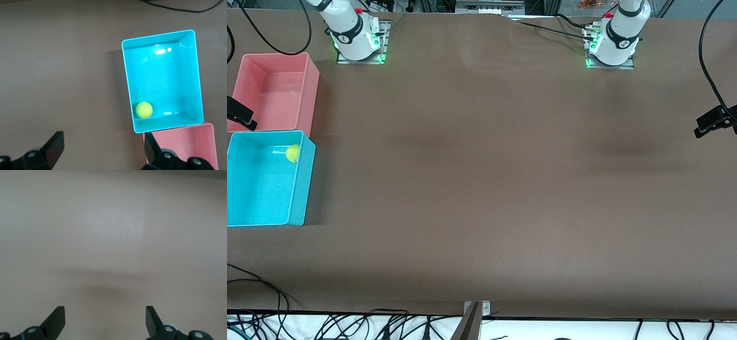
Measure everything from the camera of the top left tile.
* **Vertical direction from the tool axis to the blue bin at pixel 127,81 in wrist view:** up
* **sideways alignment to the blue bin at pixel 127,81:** right by 59 mm
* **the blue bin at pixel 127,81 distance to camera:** 461 mm
